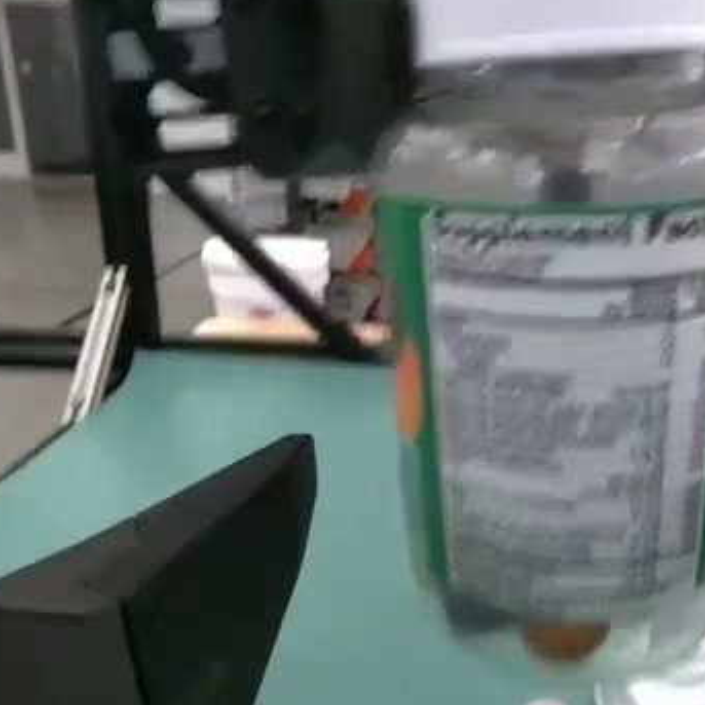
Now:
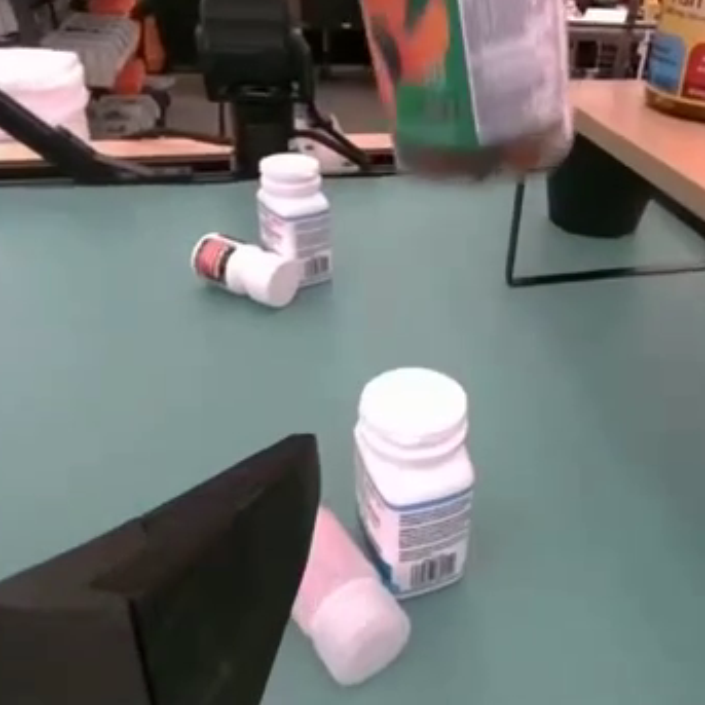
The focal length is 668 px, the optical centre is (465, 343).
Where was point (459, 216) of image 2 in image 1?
hidden
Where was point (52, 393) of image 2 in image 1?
[321, 547]
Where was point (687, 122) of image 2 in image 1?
out of view
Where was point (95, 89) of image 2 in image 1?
[334, 271]
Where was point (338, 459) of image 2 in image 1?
hidden
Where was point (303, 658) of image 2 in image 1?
out of view
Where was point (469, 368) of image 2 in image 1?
hidden
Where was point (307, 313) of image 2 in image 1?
hidden
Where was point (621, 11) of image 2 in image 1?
out of view
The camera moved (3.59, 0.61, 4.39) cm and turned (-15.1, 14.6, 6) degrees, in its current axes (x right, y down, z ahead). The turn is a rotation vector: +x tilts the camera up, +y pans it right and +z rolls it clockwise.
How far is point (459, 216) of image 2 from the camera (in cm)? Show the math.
Match in image 1: hidden, so can't triangulate
Depth ≈ 58.5 cm
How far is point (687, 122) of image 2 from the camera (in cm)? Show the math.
Match in image 1: out of view, so can't triangulate
Depth ≈ 35.3 cm
